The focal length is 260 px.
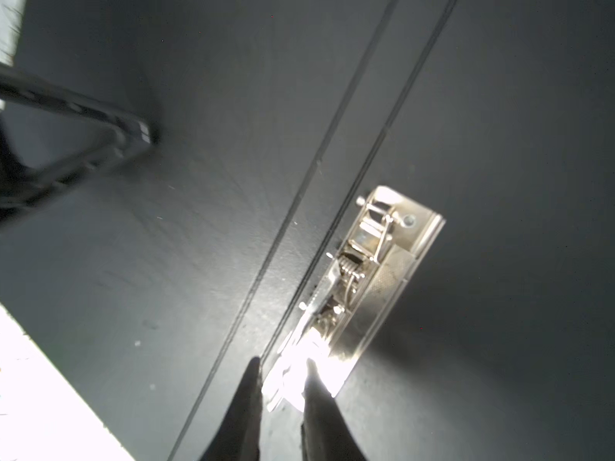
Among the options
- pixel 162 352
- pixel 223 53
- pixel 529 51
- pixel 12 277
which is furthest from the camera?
pixel 12 277

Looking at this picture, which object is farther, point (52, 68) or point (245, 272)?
point (52, 68)

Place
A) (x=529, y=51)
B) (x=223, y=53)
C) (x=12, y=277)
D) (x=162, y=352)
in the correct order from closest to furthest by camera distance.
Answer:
(x=529, y=51), (x=223, y=53), (x=162, y=352), (x=12, y=277)

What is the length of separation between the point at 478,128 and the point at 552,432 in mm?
103

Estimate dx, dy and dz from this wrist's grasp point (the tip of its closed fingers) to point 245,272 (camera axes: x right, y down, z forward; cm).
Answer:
(-2.1, -2.9, 3.2)

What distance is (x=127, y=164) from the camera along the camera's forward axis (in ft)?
0.469

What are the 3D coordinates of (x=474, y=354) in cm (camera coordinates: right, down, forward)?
(6.1, 4.3, 10.4)

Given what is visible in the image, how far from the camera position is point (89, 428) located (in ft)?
0.544

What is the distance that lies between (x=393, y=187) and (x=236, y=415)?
0.296ft

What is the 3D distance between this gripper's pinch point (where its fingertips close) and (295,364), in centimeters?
3.0

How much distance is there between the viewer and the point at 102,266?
0.153 m

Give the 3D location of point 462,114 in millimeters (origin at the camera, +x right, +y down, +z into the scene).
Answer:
(56, -40, 100)

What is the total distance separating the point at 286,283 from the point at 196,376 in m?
0.074

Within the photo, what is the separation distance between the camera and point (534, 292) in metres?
0.098

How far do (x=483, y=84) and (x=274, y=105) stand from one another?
81mm

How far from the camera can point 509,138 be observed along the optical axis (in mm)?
97

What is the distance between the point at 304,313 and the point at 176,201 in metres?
0.088

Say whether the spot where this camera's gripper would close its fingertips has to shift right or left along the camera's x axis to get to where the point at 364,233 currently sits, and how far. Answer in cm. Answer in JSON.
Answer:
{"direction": "right", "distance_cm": 3.3}

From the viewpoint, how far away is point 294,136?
11.6cm

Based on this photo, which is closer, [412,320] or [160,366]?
[412,320]

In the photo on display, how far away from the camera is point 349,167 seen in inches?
4.37

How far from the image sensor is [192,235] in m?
0.134

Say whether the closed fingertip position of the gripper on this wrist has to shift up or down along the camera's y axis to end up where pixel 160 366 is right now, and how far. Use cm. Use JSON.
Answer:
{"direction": "down", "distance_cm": 2.6}

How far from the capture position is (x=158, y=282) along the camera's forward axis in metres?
0.141

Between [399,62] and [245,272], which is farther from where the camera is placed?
[245,272]

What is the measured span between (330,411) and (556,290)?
0.086m

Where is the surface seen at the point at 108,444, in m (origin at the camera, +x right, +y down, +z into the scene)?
(-0.131, 0.132, 0.161)
